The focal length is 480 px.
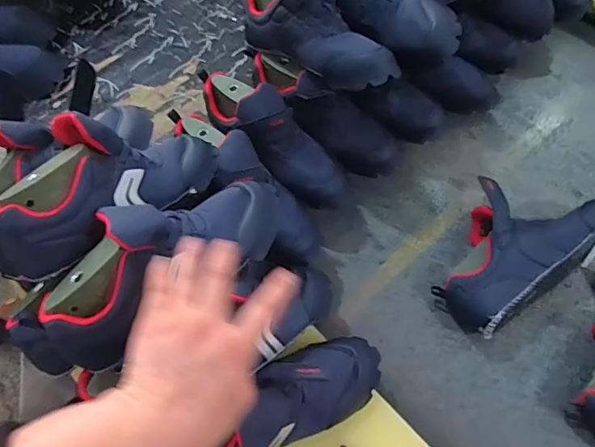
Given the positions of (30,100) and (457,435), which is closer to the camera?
(457,435)

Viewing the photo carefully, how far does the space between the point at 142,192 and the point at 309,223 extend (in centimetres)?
22.1

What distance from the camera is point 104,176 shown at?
18.56 inches

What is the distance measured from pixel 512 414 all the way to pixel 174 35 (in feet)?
2.588

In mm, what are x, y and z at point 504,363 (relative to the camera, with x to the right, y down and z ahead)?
(270, 184, 644)

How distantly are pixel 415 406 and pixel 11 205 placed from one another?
517 mm

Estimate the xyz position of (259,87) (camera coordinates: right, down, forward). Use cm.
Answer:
(-5.2, -18.5, 64.6)

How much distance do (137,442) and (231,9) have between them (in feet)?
2.622

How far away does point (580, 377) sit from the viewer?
635 millimetres

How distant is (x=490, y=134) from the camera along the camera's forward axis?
0.799 m

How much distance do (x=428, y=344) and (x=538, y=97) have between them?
49.7 centimetres

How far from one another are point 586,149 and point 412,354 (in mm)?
455

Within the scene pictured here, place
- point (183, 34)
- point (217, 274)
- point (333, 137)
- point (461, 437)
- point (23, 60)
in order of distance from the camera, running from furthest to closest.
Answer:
point (183, 34) > point (23, 60) > point (333, 137) > point (461, 437) > point (217, 274)

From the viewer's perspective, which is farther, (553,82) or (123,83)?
(553,82)

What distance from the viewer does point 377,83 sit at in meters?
0.589

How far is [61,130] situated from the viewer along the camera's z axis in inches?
18.60

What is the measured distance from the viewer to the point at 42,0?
2.754ft

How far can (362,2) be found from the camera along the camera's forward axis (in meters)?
0.650

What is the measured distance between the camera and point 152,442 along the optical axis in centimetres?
28.9

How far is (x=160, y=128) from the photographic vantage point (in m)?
0.735

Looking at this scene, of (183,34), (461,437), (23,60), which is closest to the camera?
(461,437)

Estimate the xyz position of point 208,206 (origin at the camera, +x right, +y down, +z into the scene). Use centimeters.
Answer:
(-9.6, -1.8, 51.1)

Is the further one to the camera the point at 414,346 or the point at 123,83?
the point at 123,83
